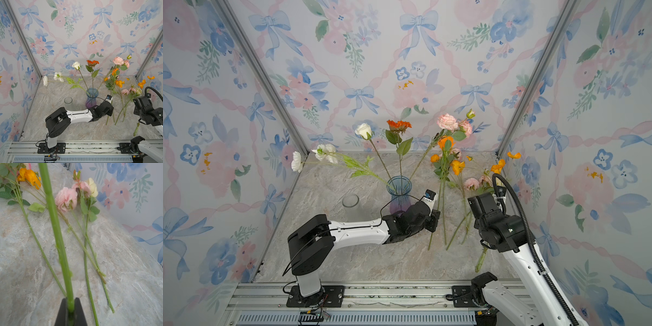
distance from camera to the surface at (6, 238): 22.8 cm.
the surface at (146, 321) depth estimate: 27.0 cm.
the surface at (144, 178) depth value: 39.8 cm.
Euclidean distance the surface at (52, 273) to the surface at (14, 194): 25.6 cm.
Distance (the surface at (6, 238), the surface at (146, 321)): 38.7 cm.
